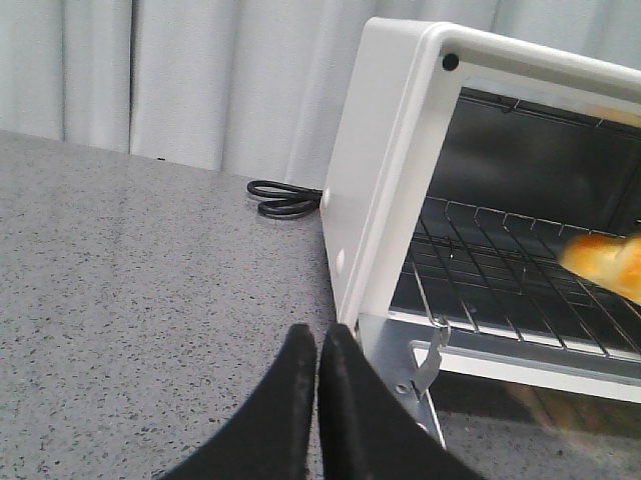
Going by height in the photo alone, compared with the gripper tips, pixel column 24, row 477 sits lower.
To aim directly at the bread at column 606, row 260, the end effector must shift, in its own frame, down.
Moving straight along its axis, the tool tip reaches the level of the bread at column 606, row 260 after 0.172 meters.
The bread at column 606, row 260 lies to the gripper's right.
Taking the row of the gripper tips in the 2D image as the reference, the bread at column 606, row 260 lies above it.
